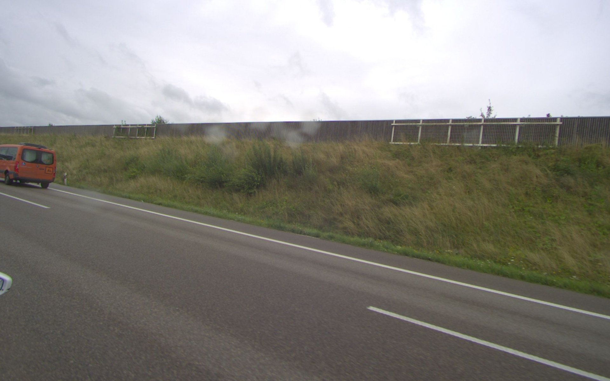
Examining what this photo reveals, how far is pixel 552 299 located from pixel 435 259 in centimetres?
428

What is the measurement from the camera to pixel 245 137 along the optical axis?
3318cm

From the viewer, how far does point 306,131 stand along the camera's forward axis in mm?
29217

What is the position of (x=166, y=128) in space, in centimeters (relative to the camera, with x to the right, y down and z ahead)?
(-1803, -879, 4047)

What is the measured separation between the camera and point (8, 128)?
72.4m

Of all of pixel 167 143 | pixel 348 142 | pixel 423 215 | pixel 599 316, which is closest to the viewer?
pixel 599 316

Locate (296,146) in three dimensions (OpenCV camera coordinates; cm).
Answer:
(-83, -437, 2698)

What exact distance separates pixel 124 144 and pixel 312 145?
2838cm

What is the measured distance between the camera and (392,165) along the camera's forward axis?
20704 millimetres

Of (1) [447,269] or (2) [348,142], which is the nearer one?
(1) [447,269]

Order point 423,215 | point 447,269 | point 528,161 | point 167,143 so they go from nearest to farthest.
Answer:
point 447,269 → point 423,215 → point 528,161 → point 167,143

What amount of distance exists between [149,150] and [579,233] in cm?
3756

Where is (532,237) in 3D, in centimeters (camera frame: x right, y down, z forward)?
(970, 158, 1348)

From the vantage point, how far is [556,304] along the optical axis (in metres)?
6.73

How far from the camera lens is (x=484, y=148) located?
20.6 m

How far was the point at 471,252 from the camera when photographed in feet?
42.7

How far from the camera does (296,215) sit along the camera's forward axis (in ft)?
60.1

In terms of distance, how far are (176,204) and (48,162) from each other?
7324mm

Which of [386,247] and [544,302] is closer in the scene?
[544,302]

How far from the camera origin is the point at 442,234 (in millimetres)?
14589

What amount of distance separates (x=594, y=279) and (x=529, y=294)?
340 centimetres

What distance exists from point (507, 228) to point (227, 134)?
2840 cm

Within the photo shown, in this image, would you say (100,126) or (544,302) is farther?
(100,126)
